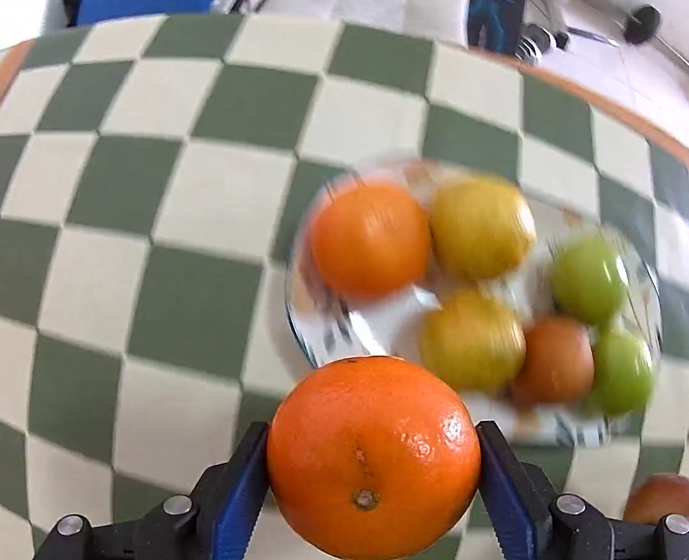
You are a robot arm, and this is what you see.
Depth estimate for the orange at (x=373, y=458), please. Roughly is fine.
Close to 0.08 m.
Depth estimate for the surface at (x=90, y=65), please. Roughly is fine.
Close to 0.25 m.
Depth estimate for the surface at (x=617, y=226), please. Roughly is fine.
Close to 0.27 m.
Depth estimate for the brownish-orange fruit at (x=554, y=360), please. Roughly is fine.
Close to 0.18 m.
